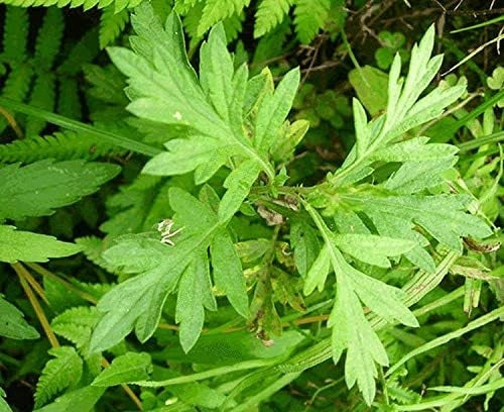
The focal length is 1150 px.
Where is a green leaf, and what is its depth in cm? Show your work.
Pixel: (202, 105)
Edge pixels: (133, 16), (270, 180)
Apparent size = √((270 − 133)² + (180 − 16)²) = 214 px
True size ≈ 8.7 cm
Depth = focal length × true size / apparent size = 1150 × 8.7 / 214 = 46.8 cm
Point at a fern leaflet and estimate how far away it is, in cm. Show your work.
Pixel: (58, 374)
Edge pixels: (35, 407), (75, 349)
Apparent size = √((75 − 35)² + (407 − 349)²) = 70 px
True size ≈ 3.7 cm
Depth = focal length × true size / apparent size = 1150 × 3.7 / 70 = 60.8 cm
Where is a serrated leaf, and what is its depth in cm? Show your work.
Pixel: (353, 312)
Edge pixels: (306, 203), (371, 401)
Apparent size = √((371 − 306)² + (401 − 203)²) = 208 px
True size ≈ 8.8 cm
Depth = focal length × true size / apparent size = 1150 × 8.8 / 208 = 48.7 cm
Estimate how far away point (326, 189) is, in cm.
49.6
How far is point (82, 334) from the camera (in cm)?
60.7
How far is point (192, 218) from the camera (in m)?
0.492
